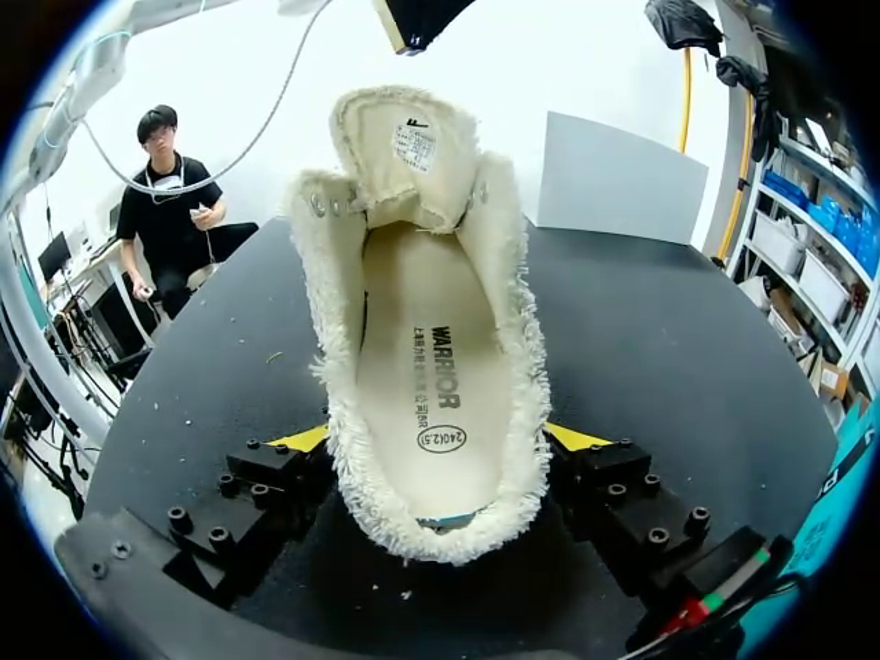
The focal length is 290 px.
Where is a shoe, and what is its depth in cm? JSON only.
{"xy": [410, 241], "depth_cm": 16.2}
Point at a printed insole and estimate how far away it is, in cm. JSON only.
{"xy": [432, 370], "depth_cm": 12.1}
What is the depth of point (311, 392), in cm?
14.0
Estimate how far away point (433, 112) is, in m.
0.114
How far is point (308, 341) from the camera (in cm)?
16.9
